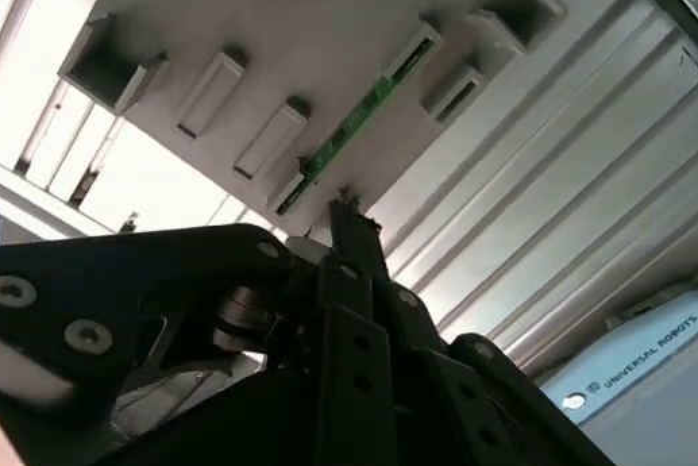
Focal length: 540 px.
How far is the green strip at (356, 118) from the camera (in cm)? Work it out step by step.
Actual size ≈ 13.3 cm
Endpoints: (277, 209), (427, 39)
Size in pixels = √((427 − 277)² + (209 − 39)²) = 227 px
Distance = focal length × actual size / size in pixels = 540 × 13.3 / 227 = 31.6 cm
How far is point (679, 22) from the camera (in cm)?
30.6
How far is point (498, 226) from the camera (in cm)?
37.7
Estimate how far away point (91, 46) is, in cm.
29.2
